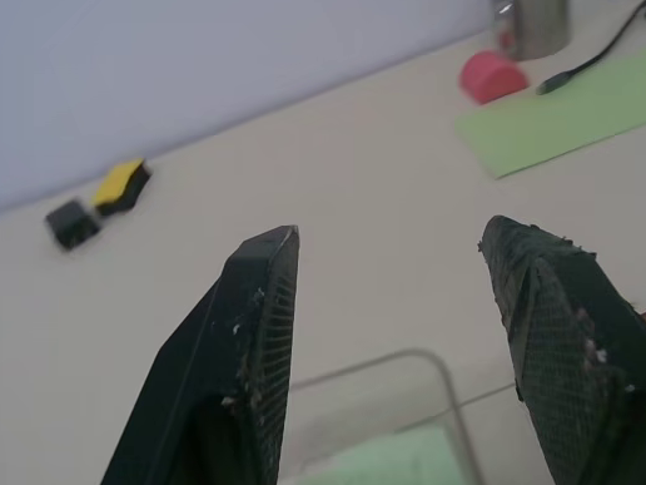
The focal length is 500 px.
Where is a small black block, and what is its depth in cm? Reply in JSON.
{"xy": [71, 224], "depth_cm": 48.5}
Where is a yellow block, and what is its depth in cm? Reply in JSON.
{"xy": [120, 184], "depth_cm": 53.3}
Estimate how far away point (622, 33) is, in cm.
46.6
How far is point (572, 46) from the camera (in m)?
0.489
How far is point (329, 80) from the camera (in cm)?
60.9
